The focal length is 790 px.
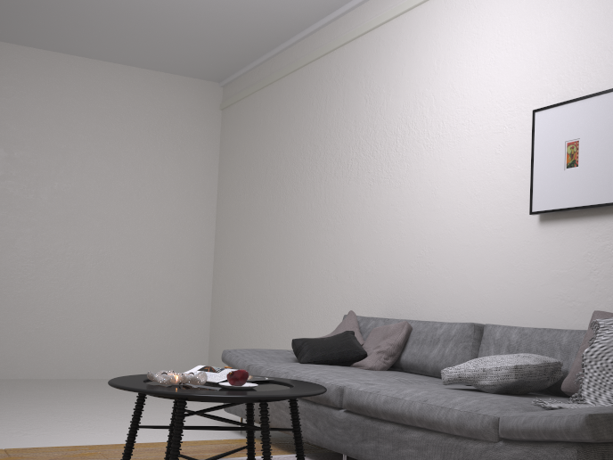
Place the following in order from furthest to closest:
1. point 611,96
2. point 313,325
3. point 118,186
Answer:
point 118,186 → point 313,325 → point 611,96

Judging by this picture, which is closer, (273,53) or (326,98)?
(326,98)

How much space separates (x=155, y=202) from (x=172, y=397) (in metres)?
5.33

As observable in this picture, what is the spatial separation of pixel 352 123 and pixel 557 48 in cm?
213

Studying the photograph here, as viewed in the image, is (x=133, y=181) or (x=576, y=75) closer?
(x=576, y=75)

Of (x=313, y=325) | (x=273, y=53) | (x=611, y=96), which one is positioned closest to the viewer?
(x=611, y=96)

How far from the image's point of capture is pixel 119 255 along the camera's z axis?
8072mm

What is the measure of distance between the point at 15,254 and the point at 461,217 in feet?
15.2

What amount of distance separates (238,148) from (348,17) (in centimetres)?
226

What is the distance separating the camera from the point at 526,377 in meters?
3.30

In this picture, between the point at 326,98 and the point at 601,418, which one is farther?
the point at 326,98

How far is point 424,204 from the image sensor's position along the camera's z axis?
17.2 feet

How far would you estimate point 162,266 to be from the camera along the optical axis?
828cm

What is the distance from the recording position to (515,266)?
14.5ft

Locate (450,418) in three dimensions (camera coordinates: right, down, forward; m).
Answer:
(0.55, 0.72, 2.99)

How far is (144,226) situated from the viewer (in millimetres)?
8214

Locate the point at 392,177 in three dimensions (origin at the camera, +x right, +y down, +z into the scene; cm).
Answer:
(61, -37, 560)

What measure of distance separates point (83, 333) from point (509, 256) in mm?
4851

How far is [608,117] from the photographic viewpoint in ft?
12.7

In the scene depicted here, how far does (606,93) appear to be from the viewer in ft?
12.7

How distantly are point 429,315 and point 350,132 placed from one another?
1.77 metres

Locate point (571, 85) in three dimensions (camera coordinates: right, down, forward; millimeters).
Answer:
(1398, -763, 4176)

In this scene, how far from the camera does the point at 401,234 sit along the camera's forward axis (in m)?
5.44
